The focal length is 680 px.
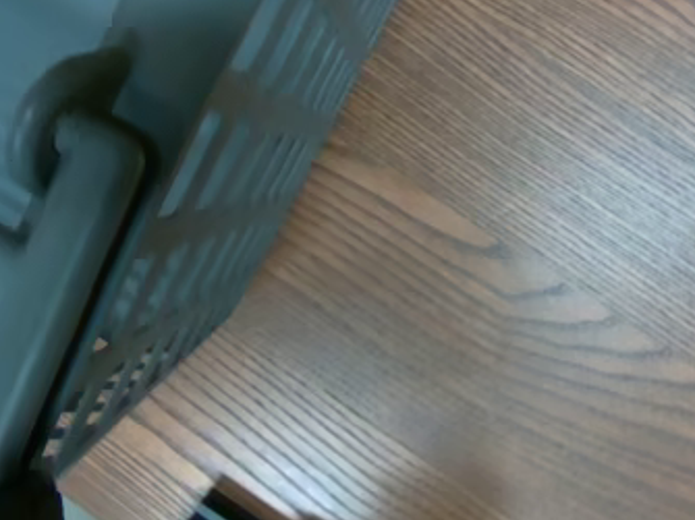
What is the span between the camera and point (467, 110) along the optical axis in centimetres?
34.4

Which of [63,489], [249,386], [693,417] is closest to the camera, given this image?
[693,417]

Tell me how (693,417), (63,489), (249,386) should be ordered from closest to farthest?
1. (693,417)
2. (249,386)
3. (63,489)

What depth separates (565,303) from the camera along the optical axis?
1.126ft

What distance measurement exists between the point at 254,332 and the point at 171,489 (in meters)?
0.108

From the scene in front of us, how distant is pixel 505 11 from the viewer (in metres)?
0.336

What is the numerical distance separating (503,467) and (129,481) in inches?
8.50

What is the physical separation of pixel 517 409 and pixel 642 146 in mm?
149

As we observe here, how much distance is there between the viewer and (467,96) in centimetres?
34.3

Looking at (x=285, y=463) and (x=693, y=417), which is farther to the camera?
(x=285, y=463)

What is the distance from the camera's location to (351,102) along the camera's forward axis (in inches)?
13.93

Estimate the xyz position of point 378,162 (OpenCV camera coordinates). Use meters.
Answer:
(0.017, -0.051, 0.355)

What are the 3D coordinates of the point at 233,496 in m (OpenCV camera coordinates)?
(-0.065, 0.135, 0.387)

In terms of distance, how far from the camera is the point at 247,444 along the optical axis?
0.383m

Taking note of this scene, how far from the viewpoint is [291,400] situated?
0.376 meters

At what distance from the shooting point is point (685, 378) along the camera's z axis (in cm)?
33.5

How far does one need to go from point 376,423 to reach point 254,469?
0.251 ft

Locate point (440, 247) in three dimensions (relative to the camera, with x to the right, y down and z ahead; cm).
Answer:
(4.9, -0.6, 35.3)

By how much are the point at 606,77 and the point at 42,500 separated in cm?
31.8

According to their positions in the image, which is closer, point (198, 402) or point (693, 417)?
point (693, 417)

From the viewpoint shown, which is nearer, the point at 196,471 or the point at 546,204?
the point at 546,204

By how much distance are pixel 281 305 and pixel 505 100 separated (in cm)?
16.1

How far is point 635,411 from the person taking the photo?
1.120 feet
